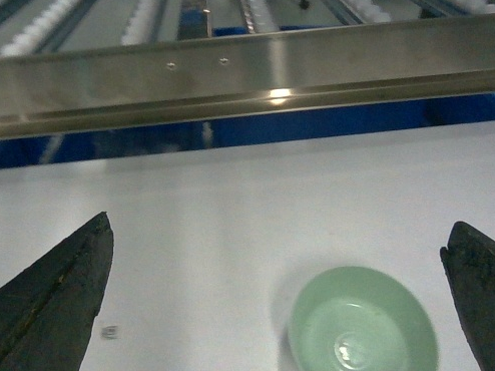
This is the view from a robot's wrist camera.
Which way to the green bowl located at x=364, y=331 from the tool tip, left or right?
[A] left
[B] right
[B] right
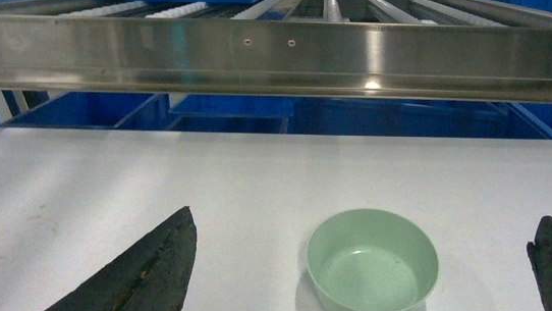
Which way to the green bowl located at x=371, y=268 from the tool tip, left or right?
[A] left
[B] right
[B] right
